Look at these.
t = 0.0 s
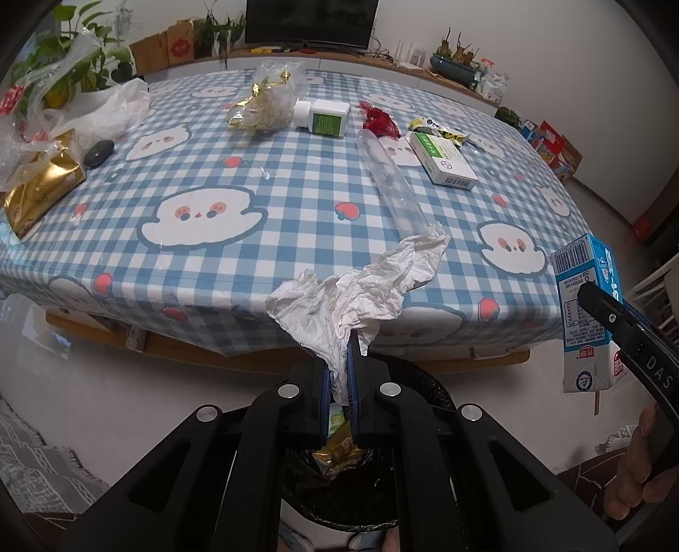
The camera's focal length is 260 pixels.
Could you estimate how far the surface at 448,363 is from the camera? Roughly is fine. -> Roughly 48 centimeters from the viewpoint.
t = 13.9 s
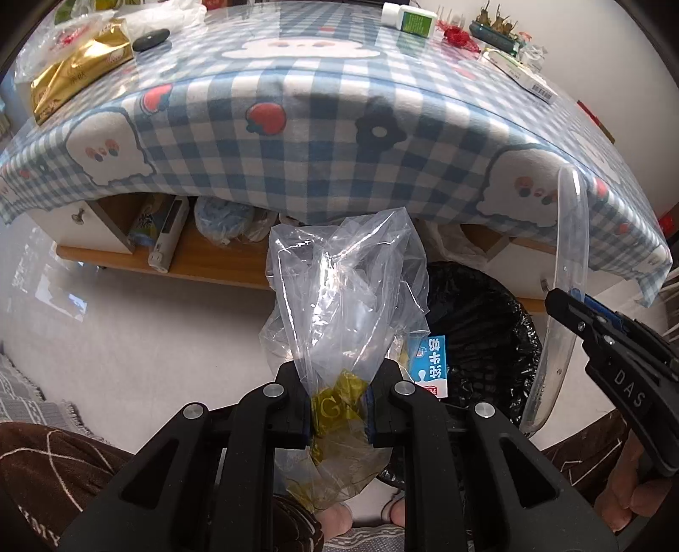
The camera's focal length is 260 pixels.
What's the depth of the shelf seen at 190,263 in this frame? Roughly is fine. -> Depth: 37 centimeters.
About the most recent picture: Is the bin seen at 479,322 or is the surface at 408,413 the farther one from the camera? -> the bin seen at 479,322
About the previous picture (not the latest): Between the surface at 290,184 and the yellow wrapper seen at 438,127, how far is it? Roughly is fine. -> Around 30 centimeters.
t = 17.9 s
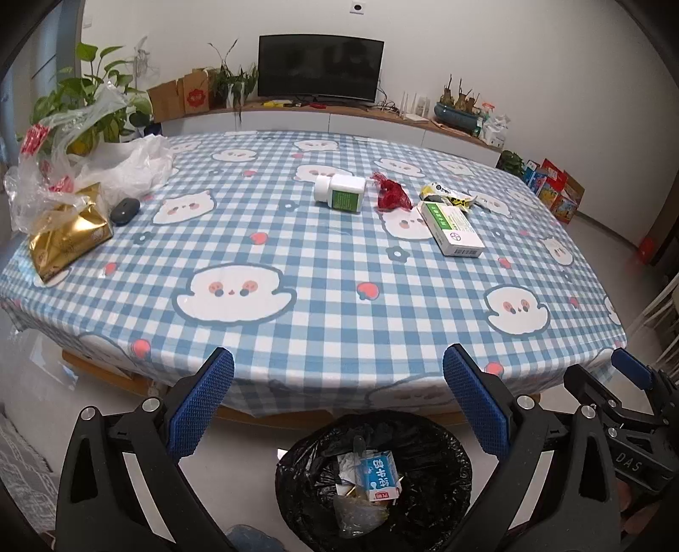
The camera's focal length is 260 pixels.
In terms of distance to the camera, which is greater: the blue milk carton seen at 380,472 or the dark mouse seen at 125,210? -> The blue milk carton is further.
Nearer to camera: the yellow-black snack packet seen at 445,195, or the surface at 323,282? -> The surface at 323,282 sits closer.
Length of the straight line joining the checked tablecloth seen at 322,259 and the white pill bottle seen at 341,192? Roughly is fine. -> I get 10 centimeters.
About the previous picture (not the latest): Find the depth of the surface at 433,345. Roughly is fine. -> I'd say 41 centimeters.
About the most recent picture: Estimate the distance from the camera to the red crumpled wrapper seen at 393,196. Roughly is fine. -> Somewhere near 36 centimeters.
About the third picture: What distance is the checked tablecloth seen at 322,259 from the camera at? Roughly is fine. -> 29 centimeters from the camera.
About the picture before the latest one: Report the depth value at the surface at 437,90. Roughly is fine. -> 12 centimeters or so.
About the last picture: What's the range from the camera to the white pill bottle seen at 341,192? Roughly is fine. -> The depth is 33 centimeters.
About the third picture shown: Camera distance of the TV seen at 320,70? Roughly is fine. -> Estimated at 117 centimeters.
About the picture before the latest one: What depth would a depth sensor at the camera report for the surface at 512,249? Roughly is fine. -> Looks like 27 centimeters.
